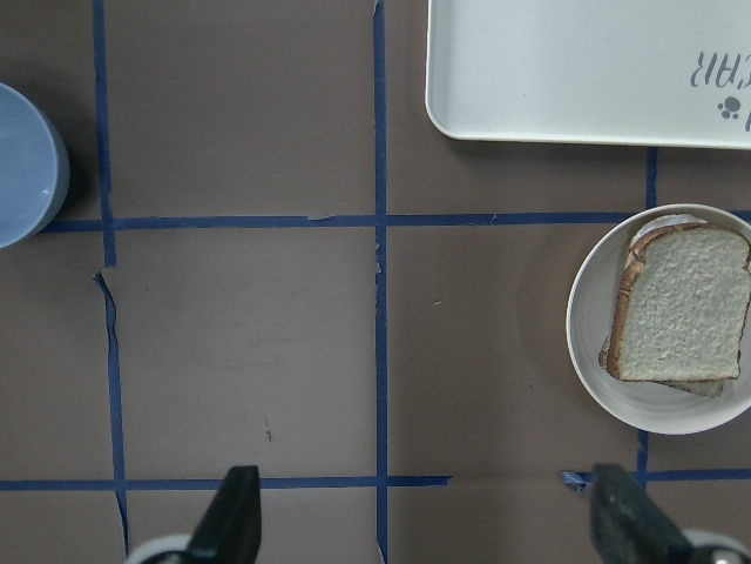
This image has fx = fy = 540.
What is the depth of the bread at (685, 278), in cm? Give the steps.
True size ≈ 13.9 cm
Endpoints: (666, 384), (696, 220)
Apparent size = √((696 - 666)² + (384 - 220)²) = 167 px
Depth = focal length · true size / apparent size = 540 · 13.9 / 167 = 44.9 cm
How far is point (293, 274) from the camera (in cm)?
48.3
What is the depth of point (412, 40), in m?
0.468
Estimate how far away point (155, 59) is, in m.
0.467
